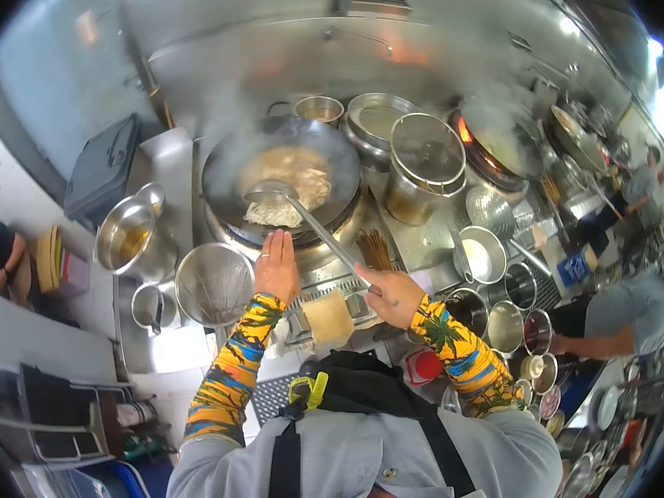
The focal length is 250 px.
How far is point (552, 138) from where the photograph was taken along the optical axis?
105.9cm

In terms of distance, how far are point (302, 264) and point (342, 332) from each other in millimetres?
231

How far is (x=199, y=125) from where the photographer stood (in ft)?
2.80

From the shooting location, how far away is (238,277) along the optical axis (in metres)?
0.74

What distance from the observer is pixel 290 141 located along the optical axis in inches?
30.26

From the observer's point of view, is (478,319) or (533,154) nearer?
(478,319)

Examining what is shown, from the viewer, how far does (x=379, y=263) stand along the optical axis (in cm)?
70.9

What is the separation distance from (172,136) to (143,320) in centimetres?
79.5

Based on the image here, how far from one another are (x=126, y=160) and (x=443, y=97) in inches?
60.33

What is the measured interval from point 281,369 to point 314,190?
1.11m

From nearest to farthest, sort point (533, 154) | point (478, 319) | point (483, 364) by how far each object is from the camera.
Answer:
point (483, 364) < point (478, 319) < point (533, 154)

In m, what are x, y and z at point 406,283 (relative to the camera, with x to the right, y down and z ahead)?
(0.110, 0.050, 0.362)

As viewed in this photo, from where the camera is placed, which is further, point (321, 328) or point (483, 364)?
point (321, 328)

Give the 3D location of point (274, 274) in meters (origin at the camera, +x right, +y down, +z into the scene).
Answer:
(-0.104, 0.046, 0.452)

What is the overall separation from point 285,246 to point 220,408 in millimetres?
321

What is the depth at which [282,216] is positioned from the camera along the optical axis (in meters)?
0.64

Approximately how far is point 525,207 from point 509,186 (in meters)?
0.26

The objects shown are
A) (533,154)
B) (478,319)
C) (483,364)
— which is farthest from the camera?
(533,154)

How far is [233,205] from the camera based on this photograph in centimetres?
63.3

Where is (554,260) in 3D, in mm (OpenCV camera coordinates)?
(2079, 97, 1684)

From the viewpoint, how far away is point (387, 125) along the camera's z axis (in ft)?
2.92

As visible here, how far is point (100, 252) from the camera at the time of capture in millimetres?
521
